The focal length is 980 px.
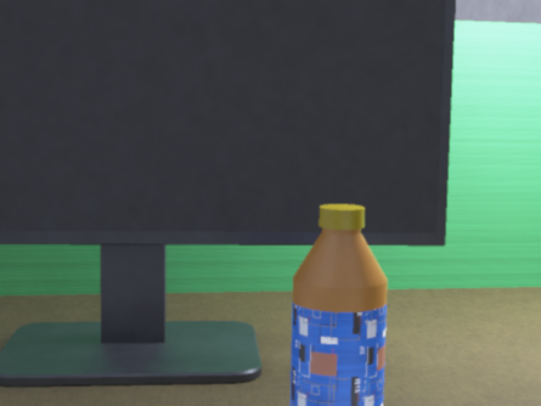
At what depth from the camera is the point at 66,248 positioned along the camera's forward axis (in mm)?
1096

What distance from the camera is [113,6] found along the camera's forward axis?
824 millimetres

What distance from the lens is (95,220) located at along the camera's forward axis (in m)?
0.85

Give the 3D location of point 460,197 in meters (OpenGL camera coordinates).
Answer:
(0.224, 0.007, -1.148)

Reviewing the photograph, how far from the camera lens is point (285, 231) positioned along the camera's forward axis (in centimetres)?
85.8

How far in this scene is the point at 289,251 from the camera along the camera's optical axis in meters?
1.13

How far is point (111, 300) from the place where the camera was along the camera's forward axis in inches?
34.10

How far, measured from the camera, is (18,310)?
102.8 cm

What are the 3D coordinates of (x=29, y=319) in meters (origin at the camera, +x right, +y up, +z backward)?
(-0.239, -0.116, -0.994)

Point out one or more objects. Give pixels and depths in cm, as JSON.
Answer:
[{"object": "monitor", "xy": [147, 72], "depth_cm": 83.3}, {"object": "bottle", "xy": [338, 338], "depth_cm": 63.5}]

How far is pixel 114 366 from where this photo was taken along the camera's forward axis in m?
0.80

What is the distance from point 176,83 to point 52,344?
252mm
